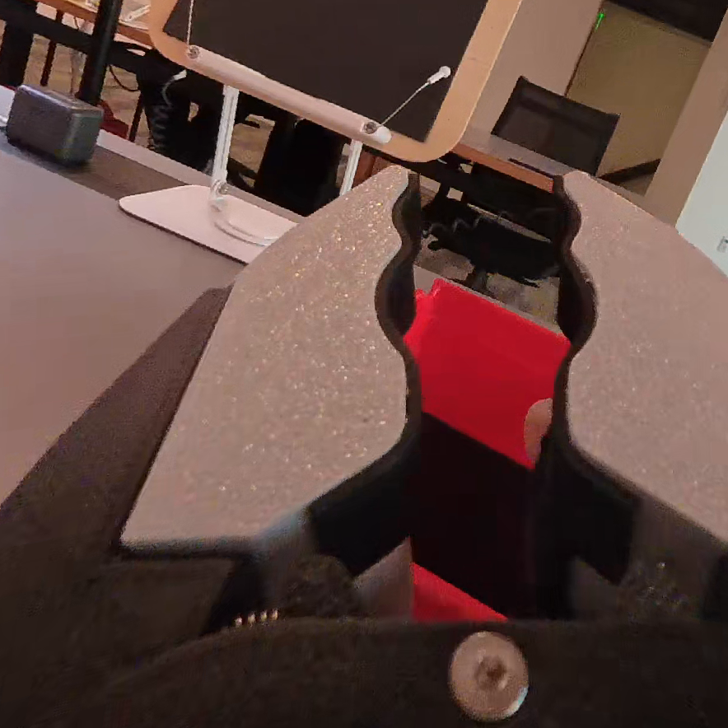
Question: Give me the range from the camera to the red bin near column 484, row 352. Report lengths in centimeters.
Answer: 45.4

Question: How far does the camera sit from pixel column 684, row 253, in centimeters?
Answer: 9.3

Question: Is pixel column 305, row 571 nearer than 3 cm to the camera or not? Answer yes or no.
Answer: no

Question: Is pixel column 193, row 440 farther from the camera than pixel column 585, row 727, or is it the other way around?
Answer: pixel column 193, row 440

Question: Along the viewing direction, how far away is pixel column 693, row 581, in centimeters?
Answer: 6.5

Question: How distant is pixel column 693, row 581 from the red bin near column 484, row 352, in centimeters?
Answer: 39.4

